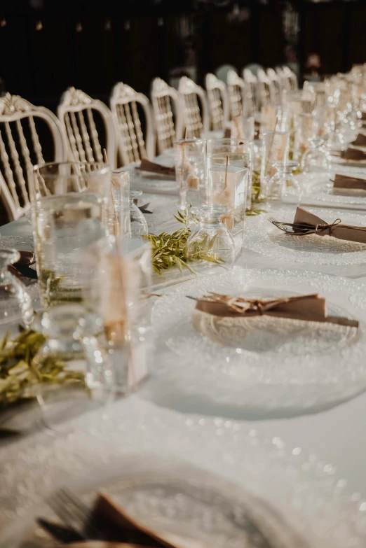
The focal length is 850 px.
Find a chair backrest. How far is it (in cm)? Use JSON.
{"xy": [132, 124], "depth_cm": 284.3}
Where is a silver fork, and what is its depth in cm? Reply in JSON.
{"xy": [73, 513], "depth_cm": 84.8}
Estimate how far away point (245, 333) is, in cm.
109.5
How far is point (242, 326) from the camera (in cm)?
110.9
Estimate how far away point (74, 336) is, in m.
0.981
